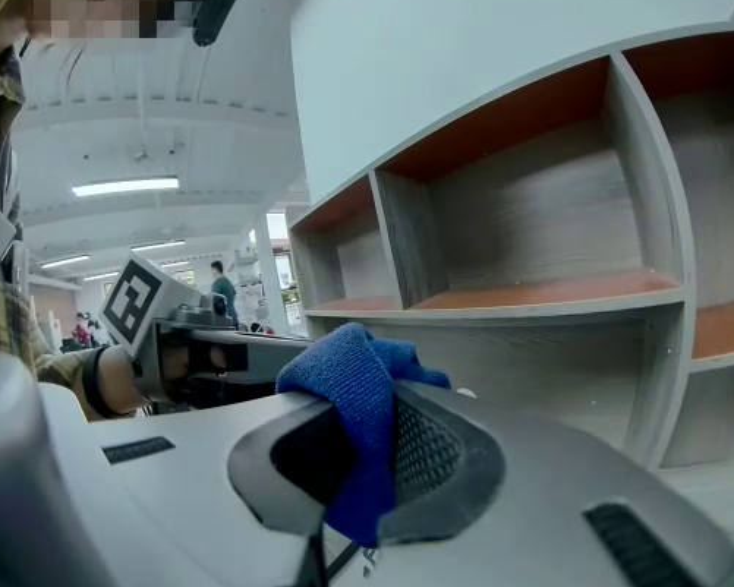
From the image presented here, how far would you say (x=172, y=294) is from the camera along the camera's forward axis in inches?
5.60

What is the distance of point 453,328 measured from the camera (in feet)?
1.298

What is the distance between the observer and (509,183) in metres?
0.263

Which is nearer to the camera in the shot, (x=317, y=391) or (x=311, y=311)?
(x=317, y=391)

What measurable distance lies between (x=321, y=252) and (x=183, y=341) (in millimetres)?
454

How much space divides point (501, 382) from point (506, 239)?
0.250 meters

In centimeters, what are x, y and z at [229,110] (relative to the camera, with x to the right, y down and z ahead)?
(-129.8, -163.0, 142.7)

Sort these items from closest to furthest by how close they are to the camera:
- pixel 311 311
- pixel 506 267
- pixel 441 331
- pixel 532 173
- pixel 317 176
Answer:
pixel 532 173 < pixel 506 267 < pixel 441 331 < pixel 311 311 < pixel 317 176

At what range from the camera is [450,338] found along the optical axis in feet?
1.335

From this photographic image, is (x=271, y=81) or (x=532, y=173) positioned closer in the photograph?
(x=532, y=173)

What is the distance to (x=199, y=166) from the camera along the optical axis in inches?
83.55

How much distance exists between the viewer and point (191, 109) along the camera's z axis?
3.956 feet

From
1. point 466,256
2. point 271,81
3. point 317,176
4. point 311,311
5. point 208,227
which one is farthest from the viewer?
point 208,227

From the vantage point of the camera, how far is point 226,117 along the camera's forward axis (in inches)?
56.58

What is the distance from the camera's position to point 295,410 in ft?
0.246

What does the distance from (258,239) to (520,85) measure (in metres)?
4.226

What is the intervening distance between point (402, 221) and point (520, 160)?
200mm

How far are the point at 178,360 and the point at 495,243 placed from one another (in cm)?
40.2

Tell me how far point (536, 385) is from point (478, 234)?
0.270 metres

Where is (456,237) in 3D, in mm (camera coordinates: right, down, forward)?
(153, -93, 350)

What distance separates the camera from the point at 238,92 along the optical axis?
1.302m

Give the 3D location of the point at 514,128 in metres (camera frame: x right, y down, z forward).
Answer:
(0.184, -0.200, 0.194)
